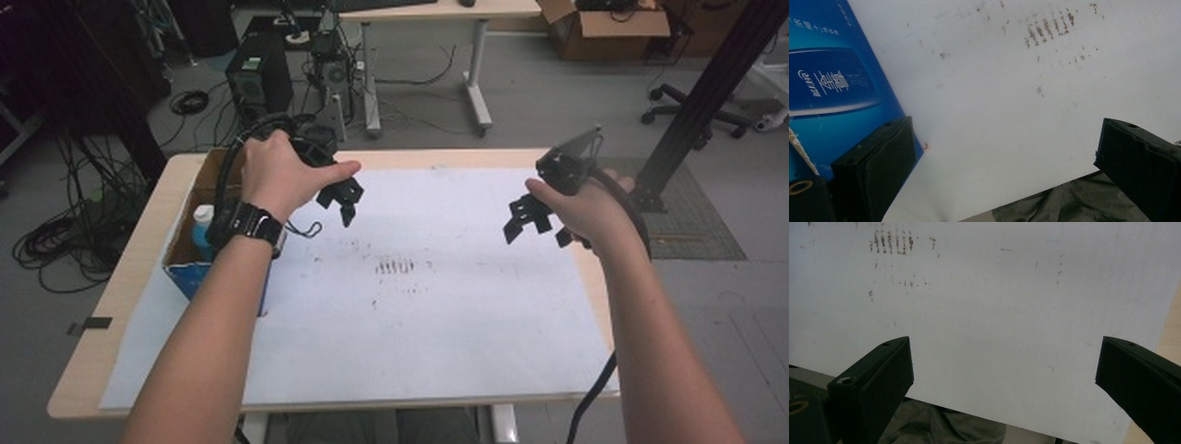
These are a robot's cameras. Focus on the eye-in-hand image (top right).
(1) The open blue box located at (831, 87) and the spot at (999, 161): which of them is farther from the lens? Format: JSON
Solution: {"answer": "spot at (999, 161)"}
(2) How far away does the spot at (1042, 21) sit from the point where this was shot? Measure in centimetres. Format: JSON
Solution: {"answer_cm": 26.8}
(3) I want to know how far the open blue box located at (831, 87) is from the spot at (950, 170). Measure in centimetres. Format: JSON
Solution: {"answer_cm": 20.0}
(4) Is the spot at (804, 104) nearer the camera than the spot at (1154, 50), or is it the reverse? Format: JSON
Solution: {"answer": "spot at (804, 104)"}
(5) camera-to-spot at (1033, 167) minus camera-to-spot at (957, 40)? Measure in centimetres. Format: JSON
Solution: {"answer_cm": 5.0}
